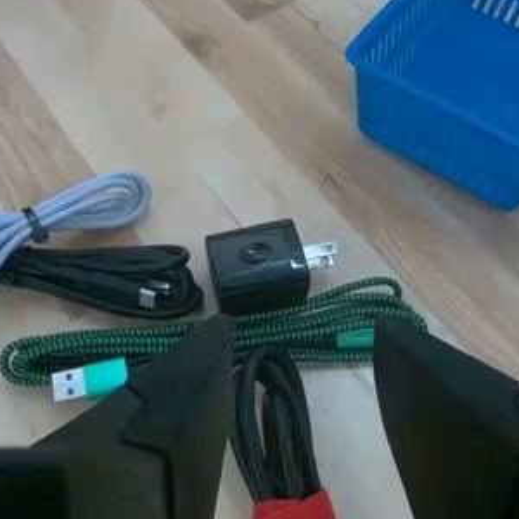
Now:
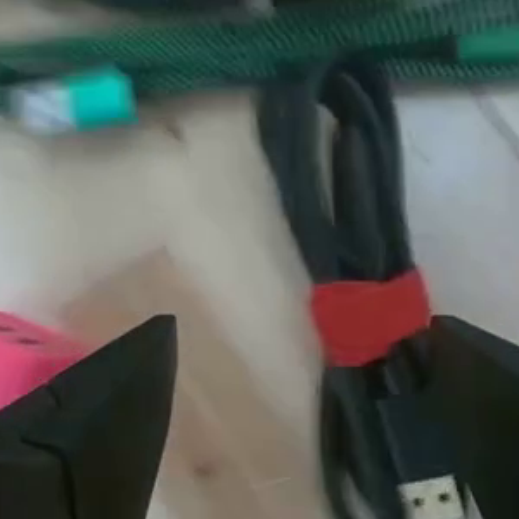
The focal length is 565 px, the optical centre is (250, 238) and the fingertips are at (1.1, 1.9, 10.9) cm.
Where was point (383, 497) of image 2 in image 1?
out of view
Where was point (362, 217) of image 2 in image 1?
[285, 453]
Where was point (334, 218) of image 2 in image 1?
[266, 456]
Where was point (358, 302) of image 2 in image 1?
[285, 516]
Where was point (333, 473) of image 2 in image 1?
out of view
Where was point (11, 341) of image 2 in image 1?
out of view
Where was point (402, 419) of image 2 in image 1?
out of view
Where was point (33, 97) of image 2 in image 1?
[57, 373]
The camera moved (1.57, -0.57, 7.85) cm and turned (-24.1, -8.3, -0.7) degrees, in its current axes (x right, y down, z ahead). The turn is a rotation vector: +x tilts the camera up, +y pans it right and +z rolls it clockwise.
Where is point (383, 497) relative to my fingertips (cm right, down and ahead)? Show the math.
Match in image 1: out of view, so can't triangulate
Depth by eye ≈ 12.4 cm
Right of the camera = (x - centre x) × depth / focal length = (383 - 250) × 12.4 / 565 = 2.9 cm
Down from the camera = (y - centre y) × depth / focal length = (497 - 238) × 12.4 / 565 = 5.7 cm
Offset = (right, down, depth) - fingertips = (2.9, 5.7, 12.4) - (1.1, 1.9, 10.9) = (1.8, 3.8, 1.5) cm
Would the fingertips close on that exact spot? no
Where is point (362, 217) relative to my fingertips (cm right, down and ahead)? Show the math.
Match in image 1: (285, 453)
Lens distortion: small
Corrected for the turn = (285, 453) rotated by (24.1, 8.3, 0.7) degrees = (364, 208)
Shift in y = 208 - 217 = -9 px, too small to triangulate
Depth by eye ≈ 13.1 cm
Right of the camera = (x - centre x) × depth / focal length = (362 - 250) × 13.1 / 565 = 2.6 cm
Down from the camera = (y - centre y) × depth / focal length = (217 - 238) × 13.1 / 565 = -0.5 cm
Offset = (right, down, depth) - fingertips = (2.6, -0.5, 13.1) - (1.1, 1.9, 10.9) = (1.5, -2.4, 2.2) cm
Would the fingertips close on that exact spot? no
